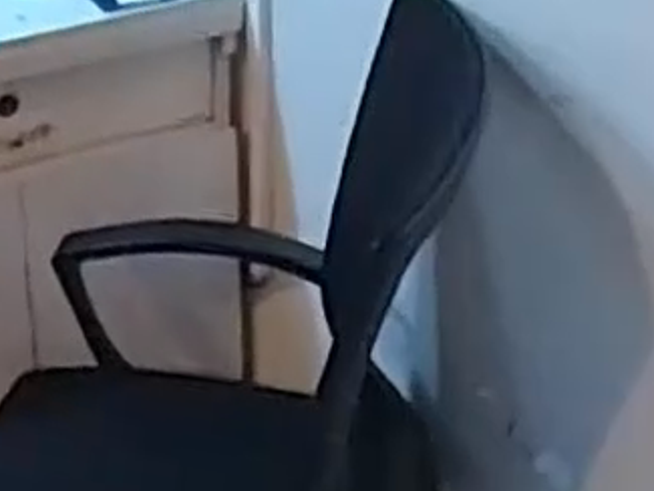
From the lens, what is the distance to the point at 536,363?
52.79 inches

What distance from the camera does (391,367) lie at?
1449 millimetres

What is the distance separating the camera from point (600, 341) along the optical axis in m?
1.29

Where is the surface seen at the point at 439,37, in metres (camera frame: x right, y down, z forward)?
(0.098, -0.186, 1.227)

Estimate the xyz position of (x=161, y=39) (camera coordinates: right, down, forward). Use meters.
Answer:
(-0.183, -0.230, 1.488)

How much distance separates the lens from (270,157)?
1551mm

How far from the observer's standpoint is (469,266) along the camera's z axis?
54.18 inches

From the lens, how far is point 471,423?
1.40 metres

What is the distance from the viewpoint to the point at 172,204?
1.58m

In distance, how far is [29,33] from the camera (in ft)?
4.45

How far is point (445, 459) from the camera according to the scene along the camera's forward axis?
1422 mm

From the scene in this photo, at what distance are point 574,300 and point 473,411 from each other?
16.7 cm

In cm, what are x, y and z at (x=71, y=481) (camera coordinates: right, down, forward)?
(-28.8, 26.7, 151.1)
